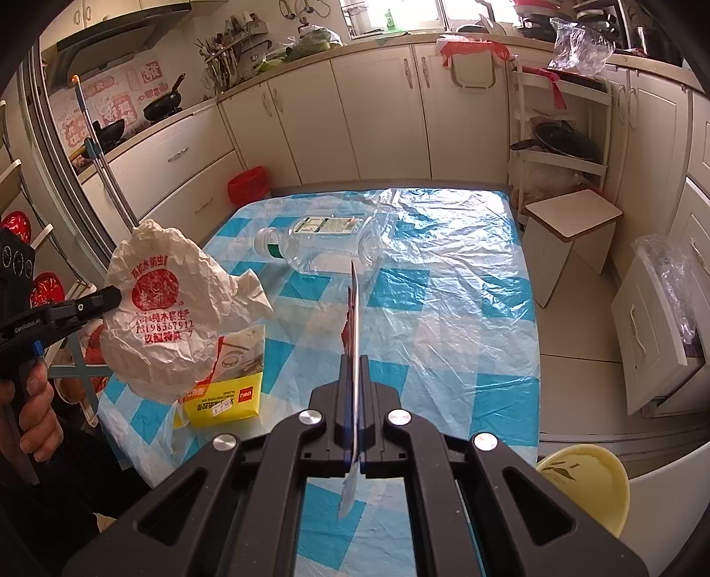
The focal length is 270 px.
[request] Which of these two is further from the camera: the spot at pixel (349, 187), the spot at pixel (312, 317)?
[reply] The spot at pixel (349, 187)
[request] Which is farther away in this picture, the spot at pixel (373, 527) or the spot at pixel (574, 201)?
[reply] The spot at pixel (574, 201)
[request] I wonder if the spot at pixel (516, 250) is further away from the camera than the spot at pixel (551, 124). Return a boolean.
[reply] False
[request] distance camera the spot at pixel (359, 381)
[reply] 9.5 centimeters
